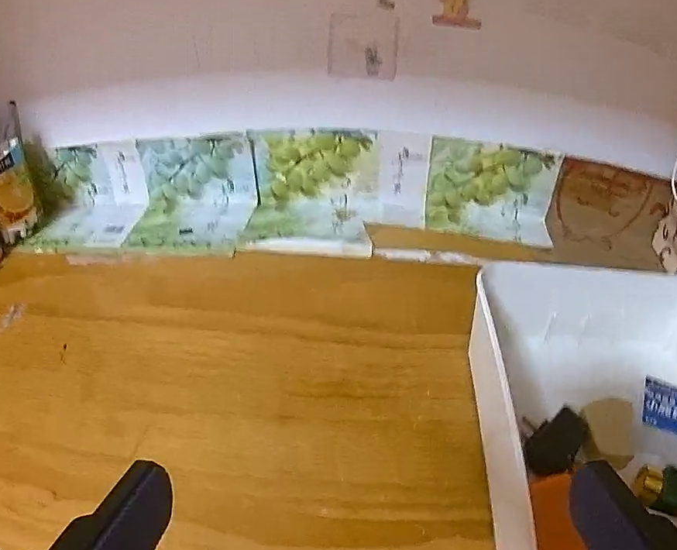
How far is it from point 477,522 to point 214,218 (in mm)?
452

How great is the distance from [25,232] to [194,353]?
37.0 cm

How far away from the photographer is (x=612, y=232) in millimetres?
562

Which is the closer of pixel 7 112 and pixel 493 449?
pixel 493 449

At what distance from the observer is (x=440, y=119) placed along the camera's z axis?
1.670 feet

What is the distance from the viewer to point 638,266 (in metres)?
0.514

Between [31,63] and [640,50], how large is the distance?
0.732m

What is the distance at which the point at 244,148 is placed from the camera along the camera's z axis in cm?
55.5

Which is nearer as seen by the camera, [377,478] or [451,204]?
[377,478]

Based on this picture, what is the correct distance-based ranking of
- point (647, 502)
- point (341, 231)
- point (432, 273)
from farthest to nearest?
point (341, 231), point (432, 273), point (647, 502)

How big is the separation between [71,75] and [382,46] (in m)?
0.383

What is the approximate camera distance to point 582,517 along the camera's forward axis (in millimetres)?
89

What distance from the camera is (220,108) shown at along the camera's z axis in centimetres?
52.7

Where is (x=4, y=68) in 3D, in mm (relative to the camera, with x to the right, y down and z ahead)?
(-455, -295, 489)

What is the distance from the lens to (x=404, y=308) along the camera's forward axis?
45.9cm

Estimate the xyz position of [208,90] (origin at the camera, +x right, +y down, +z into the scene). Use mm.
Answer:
(-151, -216, 511)

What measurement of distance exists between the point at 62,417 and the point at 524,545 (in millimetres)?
380

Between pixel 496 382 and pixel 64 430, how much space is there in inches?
14.01

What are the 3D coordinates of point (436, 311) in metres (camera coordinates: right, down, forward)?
(0.095, 0.034, 0.457)

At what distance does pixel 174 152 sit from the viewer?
0.566 meters

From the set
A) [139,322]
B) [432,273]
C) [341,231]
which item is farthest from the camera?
[341,231]

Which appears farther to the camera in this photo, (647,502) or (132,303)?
(132,303)

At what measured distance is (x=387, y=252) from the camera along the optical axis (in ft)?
1.723
